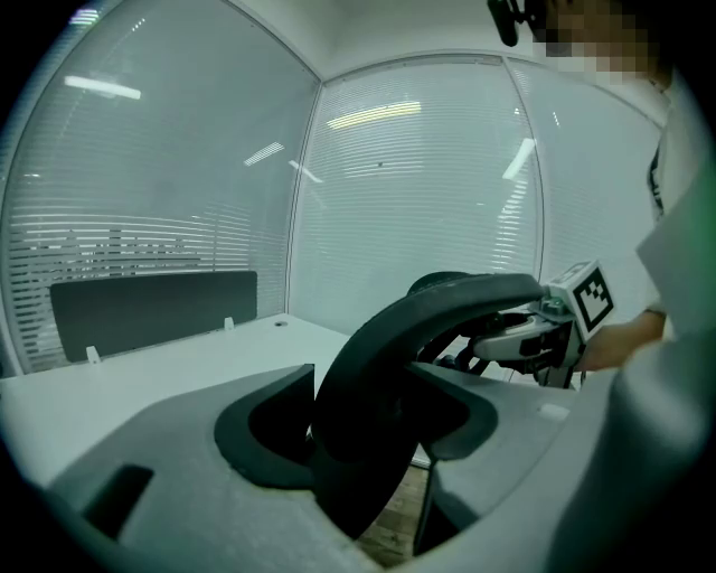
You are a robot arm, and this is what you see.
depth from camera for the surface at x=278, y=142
685mm

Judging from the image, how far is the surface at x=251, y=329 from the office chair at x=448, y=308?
817mm

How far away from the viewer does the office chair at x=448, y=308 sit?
66mm

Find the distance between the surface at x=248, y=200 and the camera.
644mm

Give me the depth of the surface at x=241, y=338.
577mm

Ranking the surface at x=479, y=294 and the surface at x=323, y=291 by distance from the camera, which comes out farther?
the surface at x=323, y=291

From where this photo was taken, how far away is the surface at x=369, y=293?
741mm

